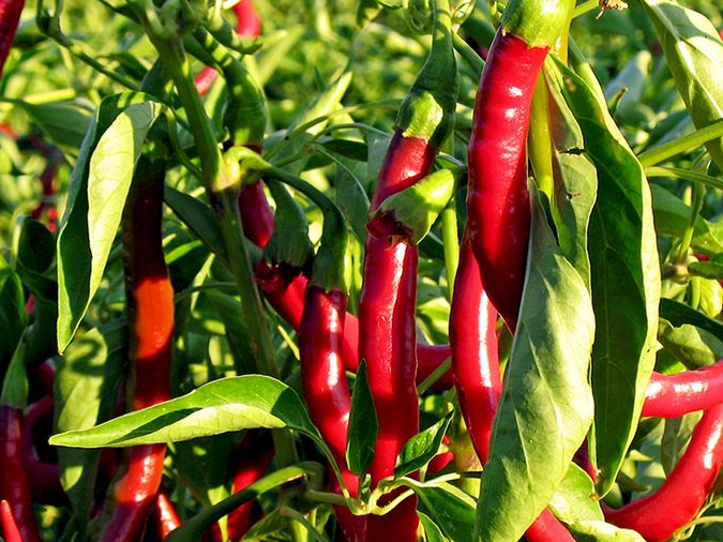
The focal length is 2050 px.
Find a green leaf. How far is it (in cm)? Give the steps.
Position in the image: (617, 273)
Edges: (586, 66), (612, 481)
Span in pixels = √((612 - 586)² + (481 - 66)²) = 416 px
Physical span ≈ 10.0 cm
Distance = focal length × physical span / span in pixels = 2050 × 10.0 / 416 = 49.3 cm
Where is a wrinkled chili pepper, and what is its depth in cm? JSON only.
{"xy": [396, 299], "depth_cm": 55.2}
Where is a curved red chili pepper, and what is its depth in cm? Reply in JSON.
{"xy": [142, 394], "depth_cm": 62.5}
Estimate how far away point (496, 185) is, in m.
0.499
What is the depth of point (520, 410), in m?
0.457
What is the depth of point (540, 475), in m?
0.456
